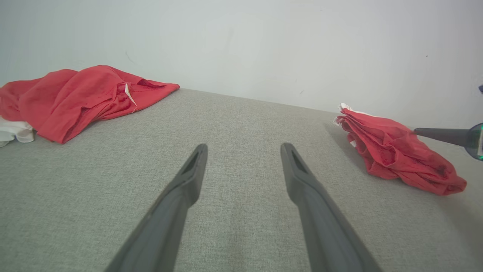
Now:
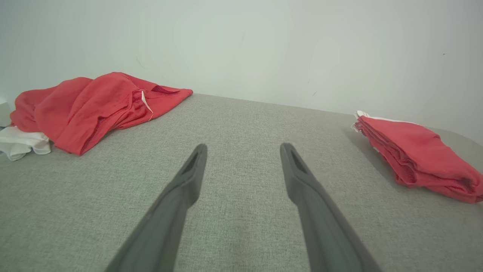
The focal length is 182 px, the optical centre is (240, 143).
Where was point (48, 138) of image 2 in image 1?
[32, 127]
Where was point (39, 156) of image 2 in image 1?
[22, 144]
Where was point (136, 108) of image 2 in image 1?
[119, 101]
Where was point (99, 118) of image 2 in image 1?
[82, 108]
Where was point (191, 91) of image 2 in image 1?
[177, 86]
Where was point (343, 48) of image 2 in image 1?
[329, 48]
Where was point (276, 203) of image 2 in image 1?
[247, 191]
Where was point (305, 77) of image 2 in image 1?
[292, 75]
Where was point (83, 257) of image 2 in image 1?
[58, 236]
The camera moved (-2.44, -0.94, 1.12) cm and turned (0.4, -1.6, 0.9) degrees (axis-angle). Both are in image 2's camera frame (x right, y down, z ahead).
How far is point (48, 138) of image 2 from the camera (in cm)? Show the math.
Match in image 1: (32, 127)
Lens distortion: too large to triangulate
Estimated depth ≈ 23.6 cm
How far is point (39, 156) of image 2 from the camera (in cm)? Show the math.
Match in image 1: (22, 144)
Lens distortion: too large to triangulate
Estimated depth ≈ 22.4 cm
